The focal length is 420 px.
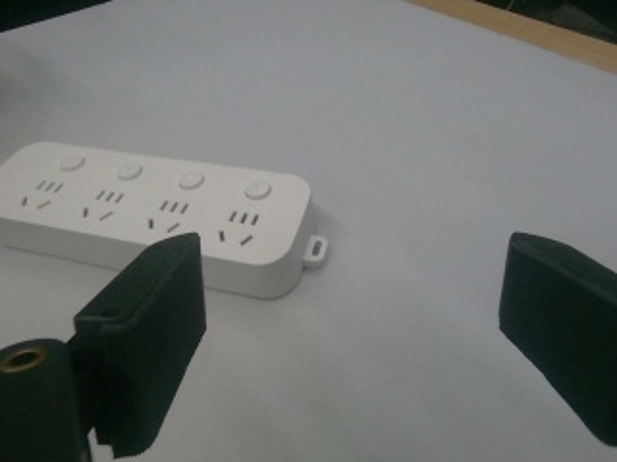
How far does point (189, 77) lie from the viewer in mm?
392

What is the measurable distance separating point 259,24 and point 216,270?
35.0cm

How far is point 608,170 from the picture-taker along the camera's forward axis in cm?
28.6

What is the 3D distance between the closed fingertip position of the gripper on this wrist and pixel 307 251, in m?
0.13

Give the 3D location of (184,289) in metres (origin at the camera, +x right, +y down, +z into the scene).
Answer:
(-0.025, 0.012, 0.083)

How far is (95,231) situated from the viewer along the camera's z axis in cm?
22.6

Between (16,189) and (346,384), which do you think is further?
(16,189)

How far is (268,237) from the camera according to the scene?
21.7cm

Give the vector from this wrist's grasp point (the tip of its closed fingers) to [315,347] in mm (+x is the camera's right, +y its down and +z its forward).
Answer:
(-5, 52, 98)

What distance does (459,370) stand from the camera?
0.20 m

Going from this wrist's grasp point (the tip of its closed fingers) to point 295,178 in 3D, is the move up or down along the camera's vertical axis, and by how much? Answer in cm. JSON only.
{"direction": "up", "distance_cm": 3.7}

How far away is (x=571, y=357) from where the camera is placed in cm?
7.7

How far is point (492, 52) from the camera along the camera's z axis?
400 mm

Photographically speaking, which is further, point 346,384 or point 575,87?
point 575,87

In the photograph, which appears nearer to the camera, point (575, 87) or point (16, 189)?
point (16, 189)

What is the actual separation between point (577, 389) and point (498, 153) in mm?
258

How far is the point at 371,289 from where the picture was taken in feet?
0.76

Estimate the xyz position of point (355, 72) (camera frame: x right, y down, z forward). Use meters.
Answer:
(0.043, -0.146, 0.385)

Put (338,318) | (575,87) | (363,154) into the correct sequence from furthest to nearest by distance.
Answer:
(575,87) → (363,154) → (338,318)

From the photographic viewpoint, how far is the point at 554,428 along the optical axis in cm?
18.1

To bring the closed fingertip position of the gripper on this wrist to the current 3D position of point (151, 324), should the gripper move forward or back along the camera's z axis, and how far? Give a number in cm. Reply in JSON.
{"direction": "back", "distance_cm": 4.3}

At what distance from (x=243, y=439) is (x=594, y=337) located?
15.4 cm

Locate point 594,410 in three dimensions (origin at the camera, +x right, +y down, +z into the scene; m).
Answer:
(0.050, 0.032, 0.073)

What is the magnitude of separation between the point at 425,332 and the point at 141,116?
0.941ft

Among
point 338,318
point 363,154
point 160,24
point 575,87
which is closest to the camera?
point 338,318

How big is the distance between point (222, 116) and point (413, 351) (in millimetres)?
242

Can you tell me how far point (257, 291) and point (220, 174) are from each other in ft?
0.25
